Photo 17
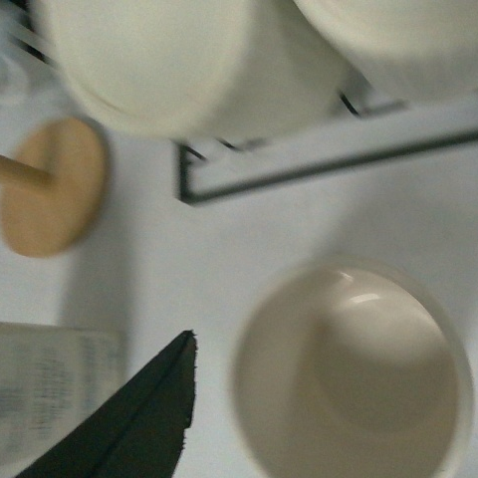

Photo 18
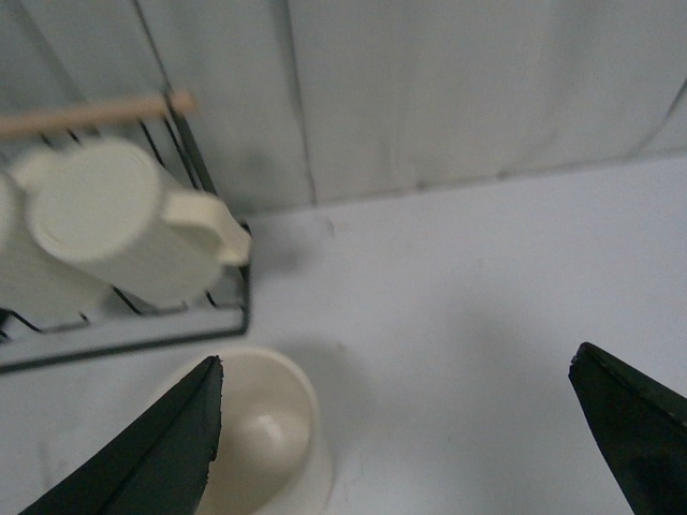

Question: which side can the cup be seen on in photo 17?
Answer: right

